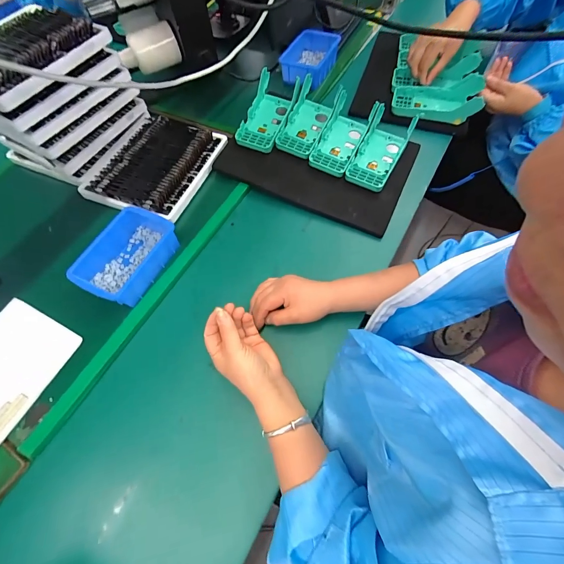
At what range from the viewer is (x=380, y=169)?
0.570m

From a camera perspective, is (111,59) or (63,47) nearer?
(63,47)

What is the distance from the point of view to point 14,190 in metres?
0.584

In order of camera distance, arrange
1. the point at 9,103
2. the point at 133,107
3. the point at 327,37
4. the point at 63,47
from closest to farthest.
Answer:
the point at 9,103, the point at 63,47, the point at 133,107, the point at 327,37

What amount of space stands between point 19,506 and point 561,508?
1.713 feet

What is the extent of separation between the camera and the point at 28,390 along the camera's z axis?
409 millimetres

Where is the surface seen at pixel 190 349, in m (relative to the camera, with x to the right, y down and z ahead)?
(-0.157, 0.116, 0.515)

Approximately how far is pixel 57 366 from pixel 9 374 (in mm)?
65

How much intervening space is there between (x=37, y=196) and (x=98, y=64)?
0.886 feet

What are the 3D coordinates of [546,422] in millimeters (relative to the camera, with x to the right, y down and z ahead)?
(135, 72, 153)

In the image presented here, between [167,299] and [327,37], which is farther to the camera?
[327,37]

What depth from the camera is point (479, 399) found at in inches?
7.13

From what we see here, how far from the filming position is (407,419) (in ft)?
0.770

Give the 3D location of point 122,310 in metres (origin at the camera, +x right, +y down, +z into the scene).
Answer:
(-0.246, 0.044, 0.461)

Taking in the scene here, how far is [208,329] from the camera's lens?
15.50 inches

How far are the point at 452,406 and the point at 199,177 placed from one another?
528 millimetres

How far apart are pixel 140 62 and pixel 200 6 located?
0.571ft

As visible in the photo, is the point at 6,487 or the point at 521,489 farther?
the point at 6,487

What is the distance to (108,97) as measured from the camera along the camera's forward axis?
1.844ft

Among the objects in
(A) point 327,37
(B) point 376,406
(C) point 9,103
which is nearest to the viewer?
(B) point 376,406

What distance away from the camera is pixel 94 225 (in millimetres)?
540

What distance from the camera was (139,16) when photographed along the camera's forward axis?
25.42 inches

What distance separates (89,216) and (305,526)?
579 mm
